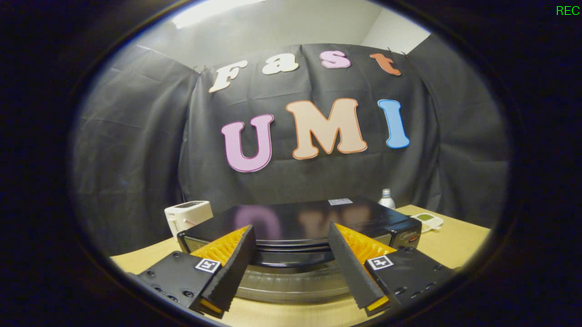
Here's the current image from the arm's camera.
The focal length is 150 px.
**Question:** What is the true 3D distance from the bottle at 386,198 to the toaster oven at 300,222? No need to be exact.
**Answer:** 326 mm

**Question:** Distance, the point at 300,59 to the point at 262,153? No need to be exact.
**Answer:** 731 mm

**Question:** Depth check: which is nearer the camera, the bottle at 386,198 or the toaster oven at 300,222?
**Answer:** the toaster oven

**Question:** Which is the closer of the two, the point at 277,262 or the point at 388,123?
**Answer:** the point at 277,262

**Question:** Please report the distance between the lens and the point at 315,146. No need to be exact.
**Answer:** 650 mm

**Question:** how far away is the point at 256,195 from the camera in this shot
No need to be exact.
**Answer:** 699 mm

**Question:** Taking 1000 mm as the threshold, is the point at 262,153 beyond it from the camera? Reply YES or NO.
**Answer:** NO

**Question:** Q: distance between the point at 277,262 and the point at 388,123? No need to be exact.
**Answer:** 796 mm

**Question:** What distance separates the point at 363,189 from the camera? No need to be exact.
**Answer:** 640 mm

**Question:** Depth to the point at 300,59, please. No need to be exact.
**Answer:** 682 mm

